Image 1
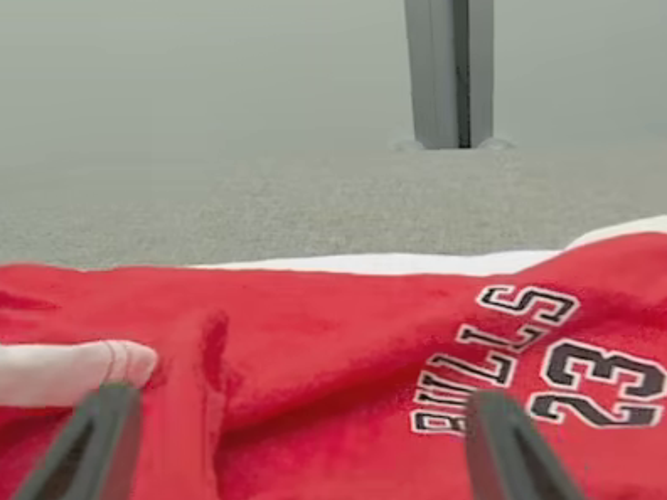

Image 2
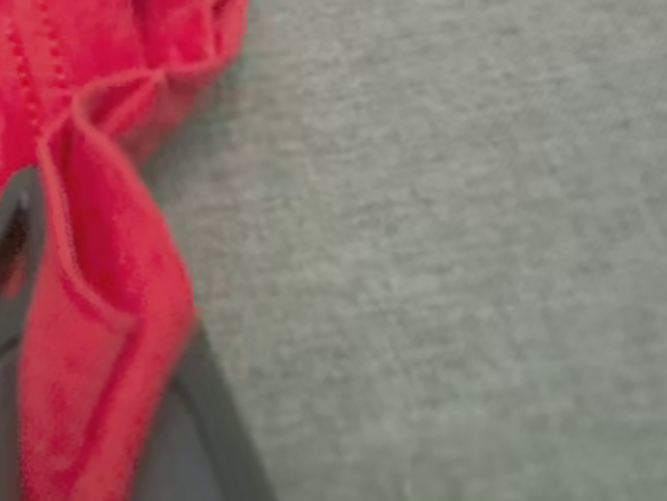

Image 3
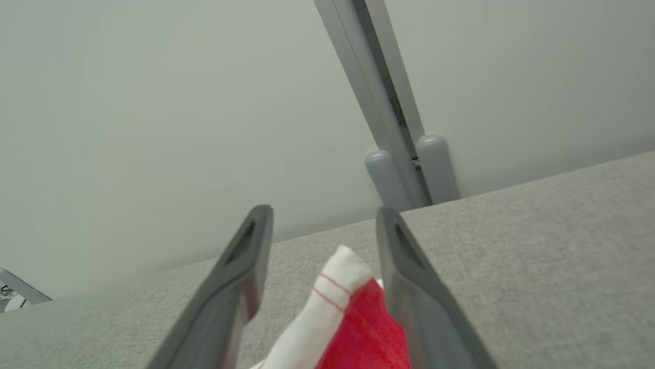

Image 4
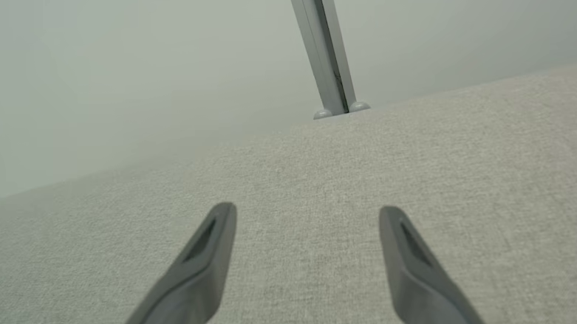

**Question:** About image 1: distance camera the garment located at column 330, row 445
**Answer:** Depth: 20.0 centimetres.

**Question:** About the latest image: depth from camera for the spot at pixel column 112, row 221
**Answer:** Estimated at 34.2 centimetres.

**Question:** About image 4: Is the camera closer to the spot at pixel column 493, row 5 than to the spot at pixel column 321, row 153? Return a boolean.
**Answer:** False

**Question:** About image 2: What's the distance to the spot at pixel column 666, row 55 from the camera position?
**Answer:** It's roughly 13.5 centimetres from the lens.

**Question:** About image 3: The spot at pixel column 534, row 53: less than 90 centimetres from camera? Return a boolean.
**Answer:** True

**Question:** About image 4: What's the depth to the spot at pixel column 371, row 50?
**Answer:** The camera is 62.7 centimetres from the spot at pixel column 371, row 50.

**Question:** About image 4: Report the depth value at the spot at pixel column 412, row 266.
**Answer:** About 7.9 centimetres.

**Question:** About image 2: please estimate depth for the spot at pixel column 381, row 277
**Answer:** About 11.6 centimetres from the camera.

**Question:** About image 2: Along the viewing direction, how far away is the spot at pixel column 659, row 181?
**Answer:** Its depth is about 12.6 centimetres.

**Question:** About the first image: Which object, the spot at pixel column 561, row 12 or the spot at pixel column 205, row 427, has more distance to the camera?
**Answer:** The spot at pixel column 561, row 12, I'd say.

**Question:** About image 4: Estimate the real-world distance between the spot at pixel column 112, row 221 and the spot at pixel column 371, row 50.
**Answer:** Roughly 48.4 centimetres in a straight line.

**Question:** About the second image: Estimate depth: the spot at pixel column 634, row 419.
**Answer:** The spot at pixel column 634, row 419 sits about 11.2 centimetres away.

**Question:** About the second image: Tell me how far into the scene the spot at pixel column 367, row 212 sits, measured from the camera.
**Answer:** About 12.0 centimetres from the camera.

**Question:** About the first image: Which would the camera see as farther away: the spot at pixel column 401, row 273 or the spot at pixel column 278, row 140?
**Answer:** The spot at pixel column 278, row 140, it's more distant.

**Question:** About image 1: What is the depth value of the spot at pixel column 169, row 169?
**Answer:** 39.9 centimetres, roughly.

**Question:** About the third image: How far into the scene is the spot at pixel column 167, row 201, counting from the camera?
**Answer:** Roughly 58.0 centimetres.

